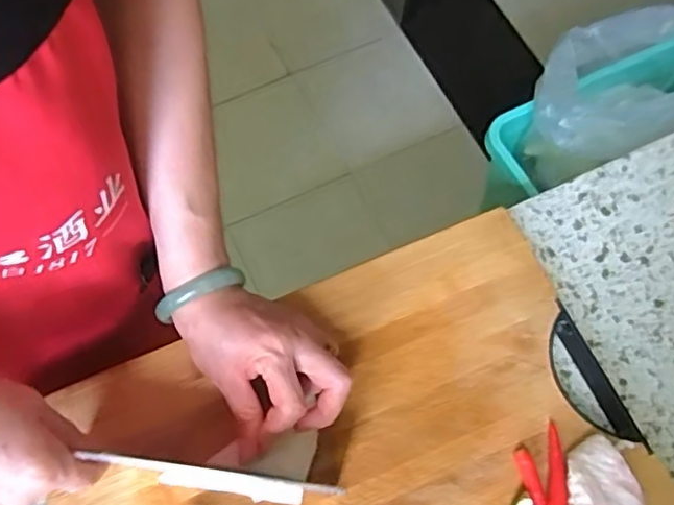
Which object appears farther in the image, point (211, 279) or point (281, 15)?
point (281, 15)

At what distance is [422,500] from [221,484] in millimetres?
136

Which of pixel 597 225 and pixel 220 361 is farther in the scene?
pixel 597 225

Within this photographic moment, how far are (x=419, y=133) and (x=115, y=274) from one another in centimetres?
118.7

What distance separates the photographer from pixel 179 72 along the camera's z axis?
1.245 feet

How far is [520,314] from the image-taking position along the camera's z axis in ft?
1.580

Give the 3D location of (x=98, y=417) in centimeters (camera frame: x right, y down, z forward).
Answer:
(-17.0, 11.8, 42.3)

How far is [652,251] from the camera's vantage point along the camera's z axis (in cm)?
54.3

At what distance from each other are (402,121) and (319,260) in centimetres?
39.1

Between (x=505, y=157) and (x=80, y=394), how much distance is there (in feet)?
1.469

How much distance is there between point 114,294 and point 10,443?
0.471ft

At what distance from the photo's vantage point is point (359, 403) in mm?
449

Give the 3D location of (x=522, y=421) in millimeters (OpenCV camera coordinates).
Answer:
(129, 122, 456)

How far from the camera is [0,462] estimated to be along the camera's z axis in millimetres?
304

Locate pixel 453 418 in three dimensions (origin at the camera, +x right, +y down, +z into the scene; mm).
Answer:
(80, 119, 449)

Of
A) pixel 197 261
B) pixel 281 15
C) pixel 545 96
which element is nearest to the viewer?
pixel 197 261

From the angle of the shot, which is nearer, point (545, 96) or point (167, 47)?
point (167, 47)

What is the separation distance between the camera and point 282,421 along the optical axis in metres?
0.391

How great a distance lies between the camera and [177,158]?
1.296 feet

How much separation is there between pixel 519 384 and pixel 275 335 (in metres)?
0.188

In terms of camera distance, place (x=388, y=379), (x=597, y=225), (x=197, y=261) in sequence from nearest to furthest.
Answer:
(x=197, y=261) → (x=388, y=379) → (x=597, y=225)

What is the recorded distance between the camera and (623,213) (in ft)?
1.820

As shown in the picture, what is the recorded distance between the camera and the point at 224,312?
0.406 m
